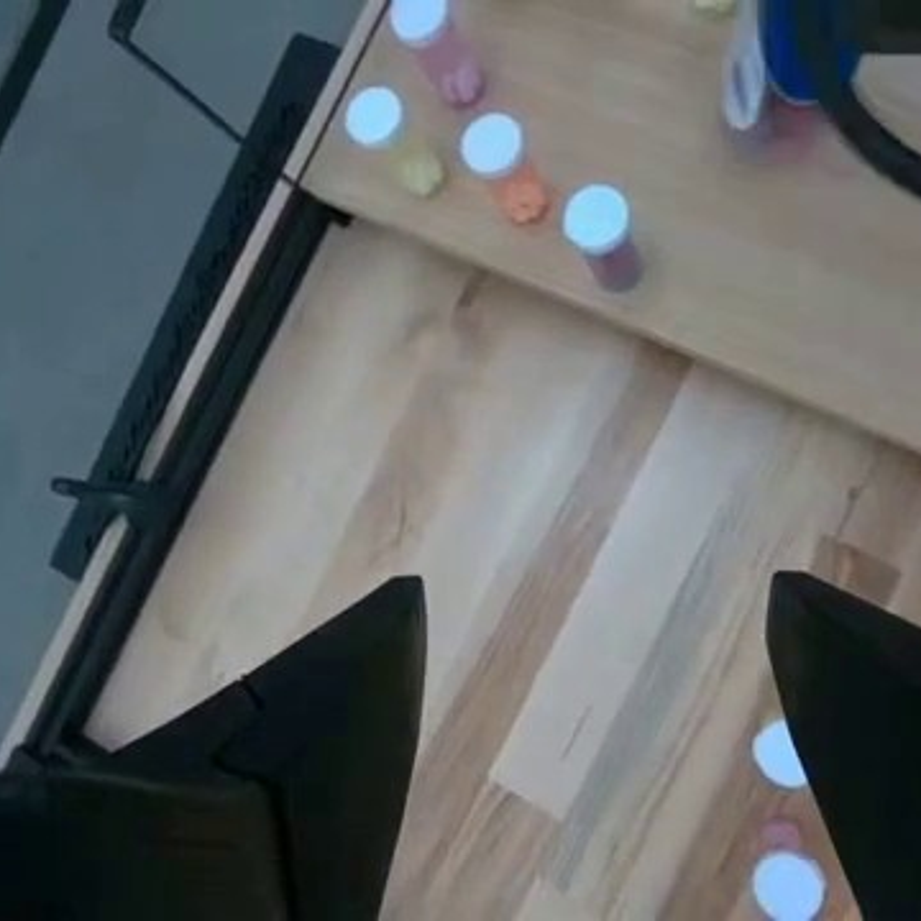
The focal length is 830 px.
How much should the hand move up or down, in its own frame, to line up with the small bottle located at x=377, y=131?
Up 7.1 centimeters.
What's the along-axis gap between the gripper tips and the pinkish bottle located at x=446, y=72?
~33.7 centimeters.
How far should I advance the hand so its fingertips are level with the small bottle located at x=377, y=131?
~29.0 centimeters.
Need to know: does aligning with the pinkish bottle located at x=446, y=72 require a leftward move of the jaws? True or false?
True.
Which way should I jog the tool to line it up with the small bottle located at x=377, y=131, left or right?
Left.
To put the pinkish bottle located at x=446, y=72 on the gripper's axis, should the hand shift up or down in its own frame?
Up.
